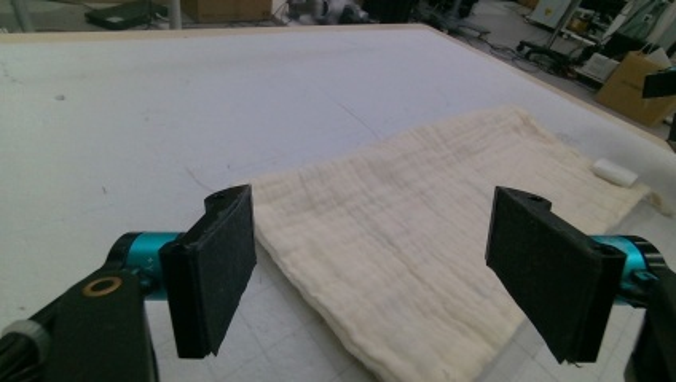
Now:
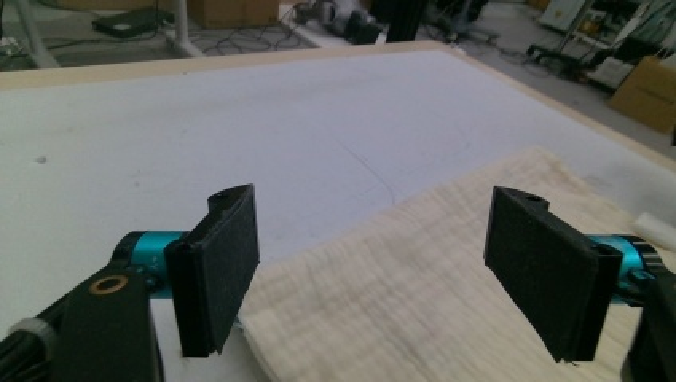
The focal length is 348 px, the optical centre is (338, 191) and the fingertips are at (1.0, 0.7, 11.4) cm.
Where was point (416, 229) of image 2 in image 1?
[396, 156]
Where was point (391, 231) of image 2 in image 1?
[374, 155]
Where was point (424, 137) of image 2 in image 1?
[408, 96]
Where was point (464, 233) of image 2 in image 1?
[439, 164]
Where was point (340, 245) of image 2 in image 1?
[329, 164]
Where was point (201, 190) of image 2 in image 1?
[204, 127]
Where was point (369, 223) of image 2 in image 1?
[354, 151]
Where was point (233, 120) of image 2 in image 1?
[232, 76]
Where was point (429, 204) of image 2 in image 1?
[408, 139]
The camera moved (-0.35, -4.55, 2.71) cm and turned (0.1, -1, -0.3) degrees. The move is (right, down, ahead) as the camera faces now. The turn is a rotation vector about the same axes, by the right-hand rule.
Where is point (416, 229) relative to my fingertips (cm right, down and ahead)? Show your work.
In image 1: (396, 156)
Lens distortion: small
With the camera's turn undone = (396, 156) rotated by (-0.1, 1, 0.3) degrees = (402, 157)
Parallax in y = 157 - 229 = -72 px
Pixels from centre = 157 - 191 = -34 px
Depth = (focal length * move down - pixels from centre * move ahead) / parallax = (348 * (-4.55) - (-34) * 2.71) / (-72) = (-1583.4 - (-92.14)) / (-72) = -1491.26 / (-72) = 20.7 cm
Right of the camera = (x - centre x) * depth / focal length = (416 - 338) * 20.7 / 348 = 4.6 cm
Down from the camera = (y - centre y) * depth / focal length = (229 - 191) * 20.7 / 348 = 2.3 cm
From the fingertips = (right, down, depth) - fingertips = (4.6, 2.3, 20.7) - (1.0, 0.7, 11.4) = (3.6, 1.6, 9.3) cm
Is that point where the fingertips would close? no
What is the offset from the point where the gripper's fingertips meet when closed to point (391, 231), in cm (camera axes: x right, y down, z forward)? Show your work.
In image 1: (374, 155)
Lens distortion: small
With the camera's turn undone = (374, 155) rotated by (-0.1, 1, 0.3) degrees = (380, 156)
Parallax in y = 156 - 231 = -75 px
Pixels from centre = 156 - 191 = -35 px
Depth = (focal length * move down - pixels from centre * move ahead) / parallax = (348 * (-4.55) - (-35) * 2.71) / (-75) = (-1583.4 - (-94.85)) / (-75) = -1488.55 / (-75) = 19.8 cm
Right of the camera = (x - centre x) * depth / focal length = (391 - 338) * 19.8 / 348 = 3.0 cm
Down from the camera = (y - centre y) * depth / focal length = (231 - 191) * 19.8 / 348 = 2.3 cm
From the fingertips = (right, down, depth) - fingertips = (3.0, 2.3, 19.8) - (1.0, 0.7, 11.4) = (2.0, 1.6, 8.4) cm
Is that point where the fingertips would close? no
